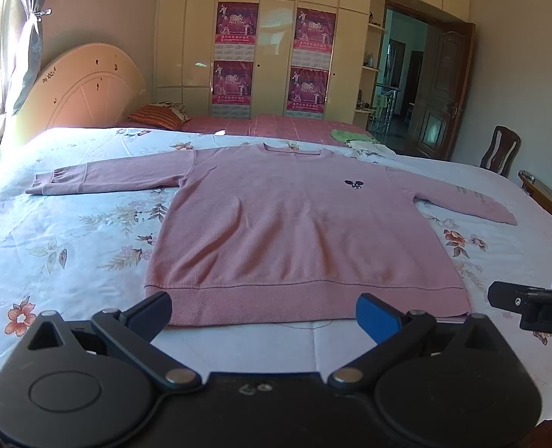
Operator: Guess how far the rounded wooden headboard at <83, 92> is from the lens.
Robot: Approximately 1159 mm.
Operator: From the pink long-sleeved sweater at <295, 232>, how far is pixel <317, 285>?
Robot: Approximately 108 mm.
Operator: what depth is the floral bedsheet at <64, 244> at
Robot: Approximately 332 mm.
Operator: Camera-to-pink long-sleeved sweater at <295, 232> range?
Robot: Approximately 422 mm.
